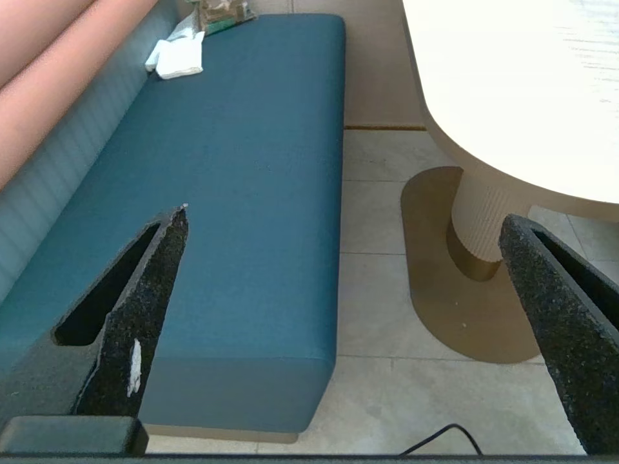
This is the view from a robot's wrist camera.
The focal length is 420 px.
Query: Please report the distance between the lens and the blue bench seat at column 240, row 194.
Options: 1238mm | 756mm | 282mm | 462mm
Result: 756mm
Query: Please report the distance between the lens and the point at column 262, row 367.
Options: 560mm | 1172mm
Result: 560mm
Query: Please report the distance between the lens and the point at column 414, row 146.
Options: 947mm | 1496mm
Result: 1496mm
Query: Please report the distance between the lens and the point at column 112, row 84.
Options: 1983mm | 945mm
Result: 945mm
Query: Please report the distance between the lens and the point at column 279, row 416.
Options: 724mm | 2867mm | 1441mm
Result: 724mm
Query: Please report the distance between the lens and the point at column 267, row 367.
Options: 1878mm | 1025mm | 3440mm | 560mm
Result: 560mm
